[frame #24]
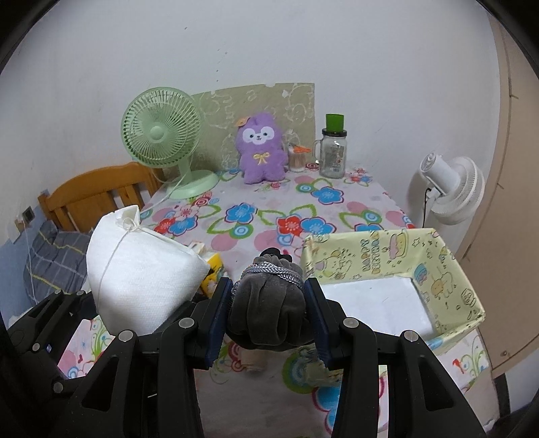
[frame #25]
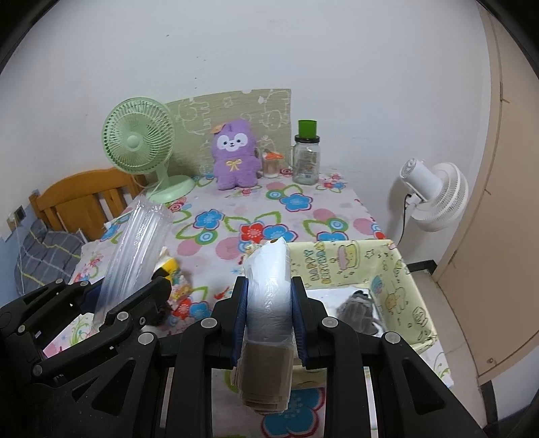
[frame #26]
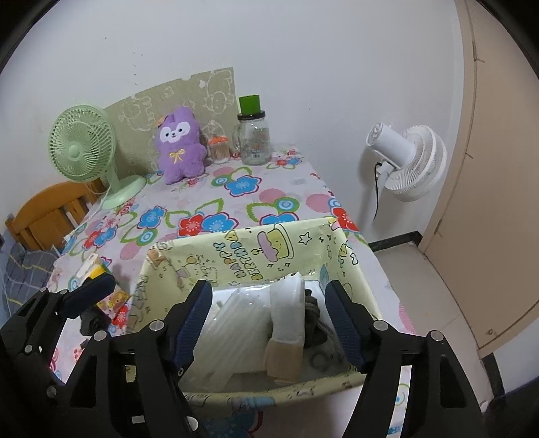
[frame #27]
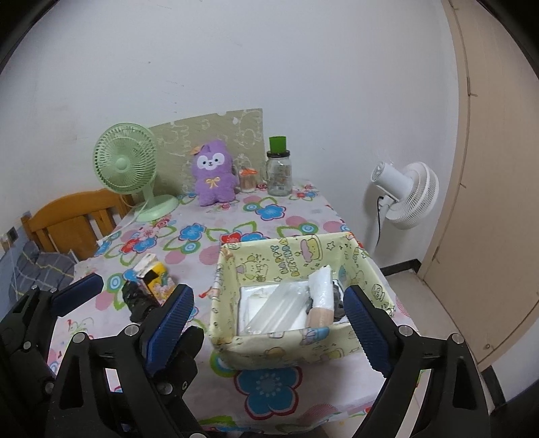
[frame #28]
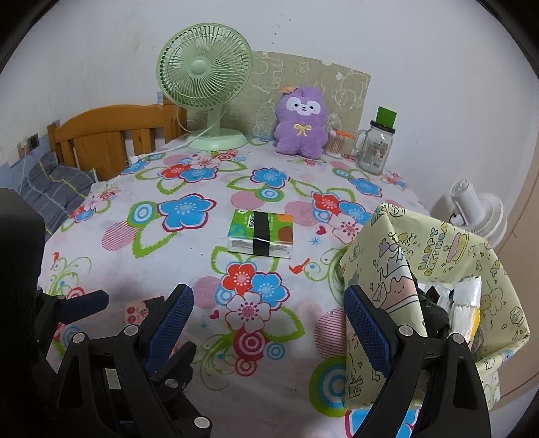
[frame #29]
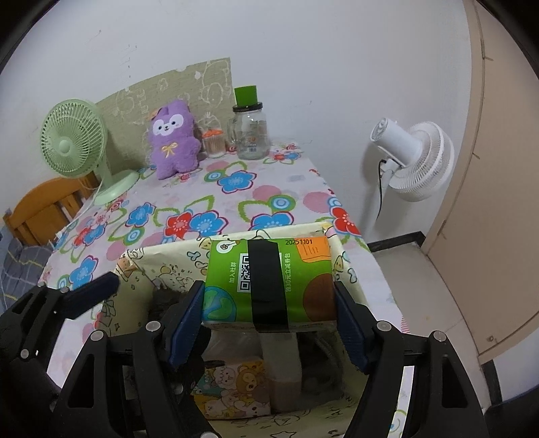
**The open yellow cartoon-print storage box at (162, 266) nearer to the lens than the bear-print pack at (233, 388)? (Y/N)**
N

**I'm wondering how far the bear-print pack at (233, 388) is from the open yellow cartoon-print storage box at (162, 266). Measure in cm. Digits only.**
12.2

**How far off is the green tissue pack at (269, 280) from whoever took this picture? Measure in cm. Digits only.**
10.7

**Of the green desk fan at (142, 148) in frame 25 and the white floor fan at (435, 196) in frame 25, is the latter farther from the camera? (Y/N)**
Y

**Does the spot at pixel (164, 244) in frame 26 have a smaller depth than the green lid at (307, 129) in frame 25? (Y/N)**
Y

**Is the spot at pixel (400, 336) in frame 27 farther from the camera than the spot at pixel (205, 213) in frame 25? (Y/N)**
N

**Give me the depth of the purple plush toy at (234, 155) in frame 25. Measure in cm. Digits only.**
55.8

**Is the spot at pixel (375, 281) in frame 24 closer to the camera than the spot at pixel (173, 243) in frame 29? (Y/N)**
N

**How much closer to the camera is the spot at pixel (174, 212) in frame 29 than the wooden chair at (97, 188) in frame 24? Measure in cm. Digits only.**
29.5

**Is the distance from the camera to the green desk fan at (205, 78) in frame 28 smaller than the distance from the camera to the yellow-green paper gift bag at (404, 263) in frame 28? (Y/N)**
N

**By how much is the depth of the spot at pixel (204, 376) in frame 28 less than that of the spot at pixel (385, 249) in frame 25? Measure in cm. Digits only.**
12.0

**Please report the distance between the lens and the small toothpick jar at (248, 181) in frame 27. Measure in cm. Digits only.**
67.8

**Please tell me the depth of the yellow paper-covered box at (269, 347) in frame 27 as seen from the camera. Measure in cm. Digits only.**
17.0

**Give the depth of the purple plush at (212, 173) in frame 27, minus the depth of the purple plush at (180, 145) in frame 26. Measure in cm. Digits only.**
13.2

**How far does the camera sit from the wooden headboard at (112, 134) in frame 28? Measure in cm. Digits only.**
59.3

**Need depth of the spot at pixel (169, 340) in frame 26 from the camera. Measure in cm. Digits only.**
6.8

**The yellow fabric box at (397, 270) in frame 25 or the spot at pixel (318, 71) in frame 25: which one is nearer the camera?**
yellow fabric box at (397, 270) in frame 25

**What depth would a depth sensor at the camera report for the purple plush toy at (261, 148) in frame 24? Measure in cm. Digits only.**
54.6

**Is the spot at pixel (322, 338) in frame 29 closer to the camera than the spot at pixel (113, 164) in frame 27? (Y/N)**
Y

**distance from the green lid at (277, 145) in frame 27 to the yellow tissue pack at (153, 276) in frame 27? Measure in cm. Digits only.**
48.6

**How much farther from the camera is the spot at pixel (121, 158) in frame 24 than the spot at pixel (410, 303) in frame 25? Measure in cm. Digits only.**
45.5

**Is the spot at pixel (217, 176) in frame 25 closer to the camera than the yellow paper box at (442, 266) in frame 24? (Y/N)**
N

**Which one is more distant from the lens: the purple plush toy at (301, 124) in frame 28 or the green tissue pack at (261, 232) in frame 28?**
purple plush toy

